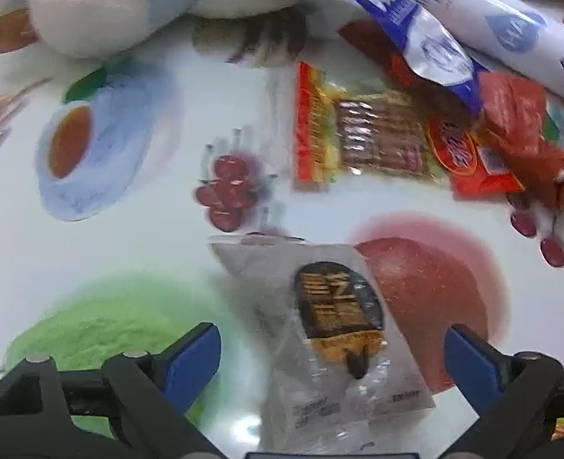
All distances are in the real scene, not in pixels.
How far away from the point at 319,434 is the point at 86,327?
0.11 meters

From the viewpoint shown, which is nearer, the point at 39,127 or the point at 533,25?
the point at 39,127

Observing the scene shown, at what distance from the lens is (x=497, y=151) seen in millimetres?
265

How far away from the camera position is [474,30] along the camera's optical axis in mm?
311

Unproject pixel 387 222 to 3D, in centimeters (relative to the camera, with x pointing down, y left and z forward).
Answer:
(-0.4, -5.5, 23.2)

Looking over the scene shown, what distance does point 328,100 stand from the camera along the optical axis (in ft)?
0.90

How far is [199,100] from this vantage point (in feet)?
0.86

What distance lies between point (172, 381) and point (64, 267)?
118 millimetres

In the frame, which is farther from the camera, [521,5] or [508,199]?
[521,5]

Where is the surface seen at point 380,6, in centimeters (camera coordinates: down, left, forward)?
(-14.0, -5.9, 25.3)

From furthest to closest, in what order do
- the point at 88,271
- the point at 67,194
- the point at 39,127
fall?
the point at 39,127 > the point at 67,194 > the point at 88,271

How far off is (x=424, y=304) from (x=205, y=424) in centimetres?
11.7

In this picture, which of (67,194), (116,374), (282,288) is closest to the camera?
(116,374)

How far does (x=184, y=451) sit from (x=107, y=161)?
0.20 m

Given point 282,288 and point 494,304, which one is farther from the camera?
point 494,304

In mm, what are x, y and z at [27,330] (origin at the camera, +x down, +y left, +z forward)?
(45, 116, 175)

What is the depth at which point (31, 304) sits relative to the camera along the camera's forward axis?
182mm

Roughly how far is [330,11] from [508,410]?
337mm

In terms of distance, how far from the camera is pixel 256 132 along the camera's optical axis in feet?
0.84

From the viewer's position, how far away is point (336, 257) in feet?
0.61

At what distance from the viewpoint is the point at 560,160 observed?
223mm

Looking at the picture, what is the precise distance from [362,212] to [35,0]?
23.4cm

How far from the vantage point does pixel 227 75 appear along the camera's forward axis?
27.8 centimetres
